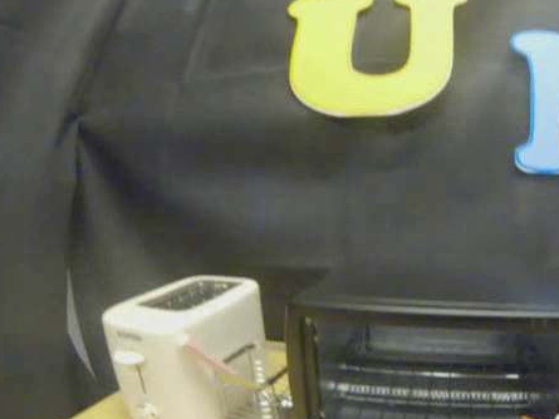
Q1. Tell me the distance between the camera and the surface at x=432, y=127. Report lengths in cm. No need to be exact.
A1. 63cm

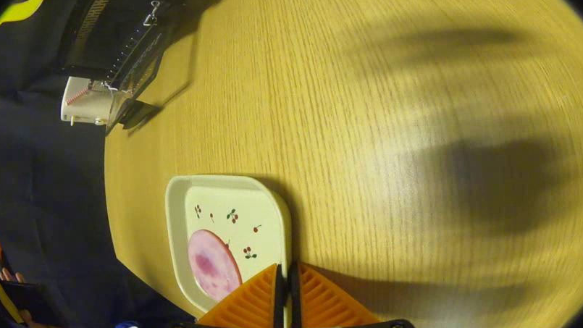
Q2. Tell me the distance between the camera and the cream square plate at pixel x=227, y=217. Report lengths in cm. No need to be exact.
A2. 18cm

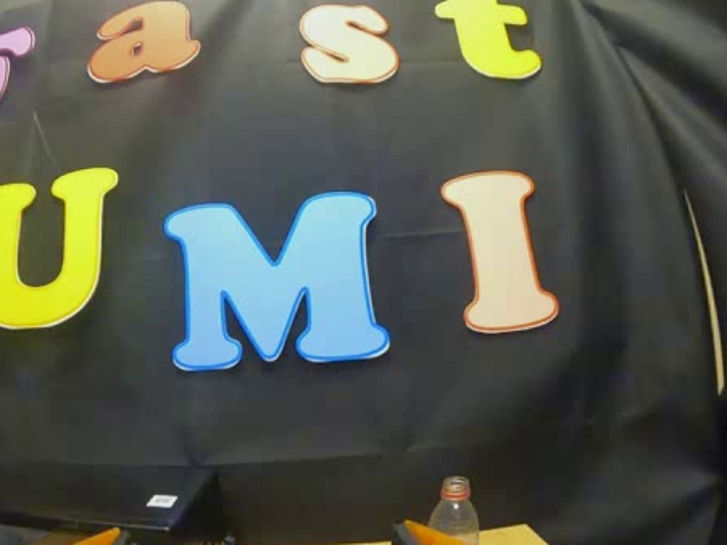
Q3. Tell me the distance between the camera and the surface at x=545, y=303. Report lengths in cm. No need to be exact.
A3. 79cm

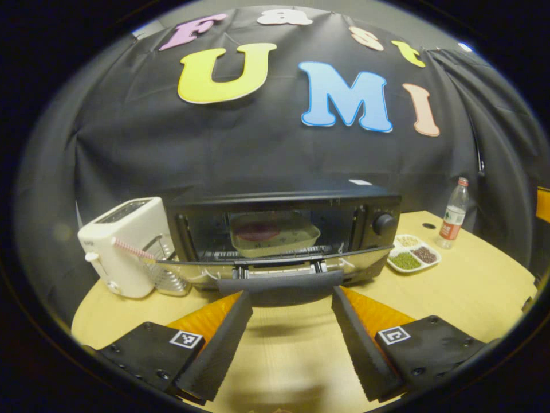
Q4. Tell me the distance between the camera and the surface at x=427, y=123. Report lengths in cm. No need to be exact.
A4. 51cm

